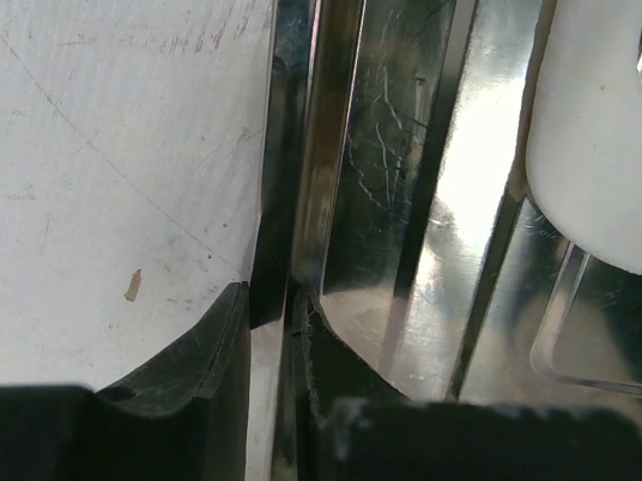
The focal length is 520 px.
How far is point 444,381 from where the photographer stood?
16.7cm

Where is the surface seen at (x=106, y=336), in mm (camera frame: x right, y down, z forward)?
(-72, 32, 169)

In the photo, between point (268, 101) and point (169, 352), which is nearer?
point (169, 352)

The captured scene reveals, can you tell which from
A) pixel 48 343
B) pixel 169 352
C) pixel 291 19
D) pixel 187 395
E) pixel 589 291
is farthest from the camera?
pixel 48 343

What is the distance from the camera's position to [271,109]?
132mm

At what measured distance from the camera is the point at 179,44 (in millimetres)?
128

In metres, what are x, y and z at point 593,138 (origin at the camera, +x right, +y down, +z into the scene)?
(0.065, -0.025, 0.127)

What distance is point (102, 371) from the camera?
6.92 inches

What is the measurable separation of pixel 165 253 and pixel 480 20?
105 mm

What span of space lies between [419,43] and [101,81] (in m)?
0.082

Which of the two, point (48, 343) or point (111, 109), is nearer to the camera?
point (111, 109)

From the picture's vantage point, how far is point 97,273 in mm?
159

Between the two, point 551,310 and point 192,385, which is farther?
point 551,310

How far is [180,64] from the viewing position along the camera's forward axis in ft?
0.425

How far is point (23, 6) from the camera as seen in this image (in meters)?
0.126

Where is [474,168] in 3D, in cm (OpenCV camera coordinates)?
(3.9, -1.9, 13.5)

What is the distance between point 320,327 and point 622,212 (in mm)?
84

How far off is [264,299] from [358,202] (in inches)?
1.63

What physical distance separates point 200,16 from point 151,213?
2.22 inches

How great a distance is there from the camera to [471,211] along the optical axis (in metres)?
0.140

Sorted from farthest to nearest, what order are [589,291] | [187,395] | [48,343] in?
[48,343] > [589,291] > [187,395]

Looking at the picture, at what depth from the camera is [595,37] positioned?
0.117 meters

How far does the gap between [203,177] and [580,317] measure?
115 mm
